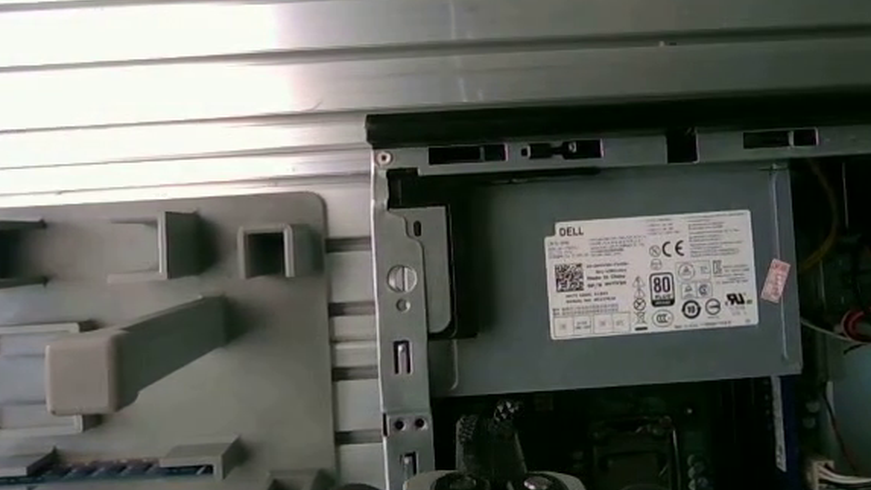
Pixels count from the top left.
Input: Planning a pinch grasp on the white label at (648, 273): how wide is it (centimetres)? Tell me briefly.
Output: The width of the white label at (648, 273) is 4.2 cm.
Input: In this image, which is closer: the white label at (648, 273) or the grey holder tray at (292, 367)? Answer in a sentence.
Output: Of the two, the white label at (648, 273) and the grey holder tray at (292, 367), the one nearest the camera is the white label.
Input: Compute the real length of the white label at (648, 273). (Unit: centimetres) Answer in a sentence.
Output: The object referred to as the white label at (648, 273) is roughly 7.8 cm long.
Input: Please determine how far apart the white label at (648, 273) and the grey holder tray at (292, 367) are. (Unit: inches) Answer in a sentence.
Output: The vector from the white label at (648, 273) to the grey holder tray at (292, 367) has a length of 9.3 in.
